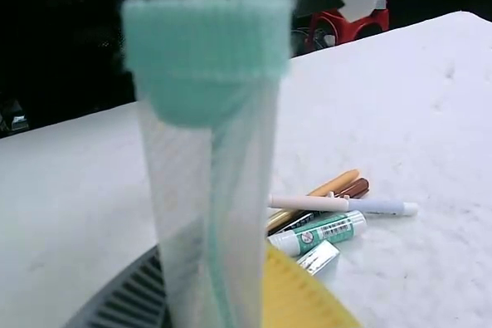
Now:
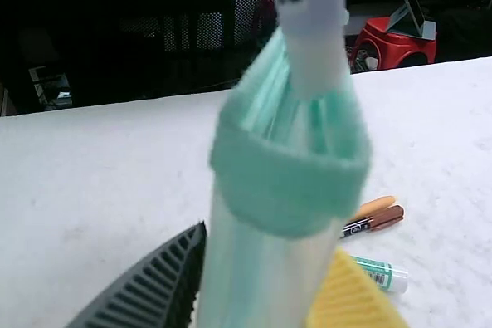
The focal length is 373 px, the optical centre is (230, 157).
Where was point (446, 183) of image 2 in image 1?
[407, 148]
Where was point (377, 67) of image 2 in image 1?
[335, 43]
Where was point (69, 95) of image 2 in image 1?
[24, 118]
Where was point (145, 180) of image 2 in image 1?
[107, 194]
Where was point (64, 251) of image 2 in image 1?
[29, 281]
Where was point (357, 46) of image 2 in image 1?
[313, 25]
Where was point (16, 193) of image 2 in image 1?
out of view
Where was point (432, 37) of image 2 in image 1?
[383, 6]
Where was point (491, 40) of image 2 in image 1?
[440, 1]
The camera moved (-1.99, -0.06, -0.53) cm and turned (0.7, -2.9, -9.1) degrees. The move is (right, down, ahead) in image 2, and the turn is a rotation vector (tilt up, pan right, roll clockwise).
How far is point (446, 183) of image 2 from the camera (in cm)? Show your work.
Same point in image 1: (407, 148)
Lens distortion: small
Corrected for the turn = (407, 148) rotated by (-0.7, 2.9, 9.1) degrees = (429, 183)
Parallax in x = 429 − 446 = -17 px
Pixels from centre = 429 − 230 = 199 px
Depth = (focal length × move right − pixels from centre × move ahead) ÷ parallax = (373 × (-1.99) − 199 × (-0.53)) ÷ (-17) = (-742.27 − (-105.47)) ÷ (-17) = -636.8 ÷ (-17) = 37.5 cm
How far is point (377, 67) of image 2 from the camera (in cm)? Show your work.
Same point in image 1: (335, 43)
Lens distortion: small
Corrected for the turn = (335, 43) rotated by (-0.7, 2.9, 9.1) degrees = (372, 66)
Parallax in x = 372 − 377 = -5 px, too small to triangulate
Depth by eye ≈ 147.1 cm
